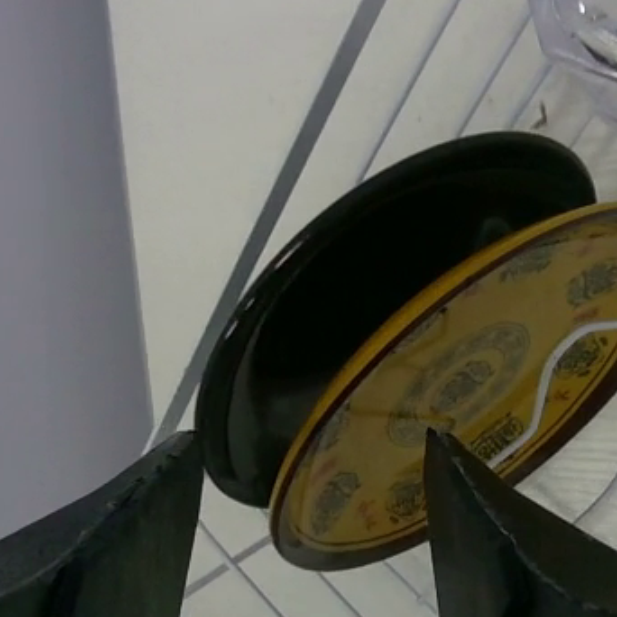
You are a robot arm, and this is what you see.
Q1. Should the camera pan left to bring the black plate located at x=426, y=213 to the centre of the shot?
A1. no

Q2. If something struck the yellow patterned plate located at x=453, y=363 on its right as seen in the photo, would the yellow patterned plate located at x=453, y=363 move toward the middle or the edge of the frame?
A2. the middle

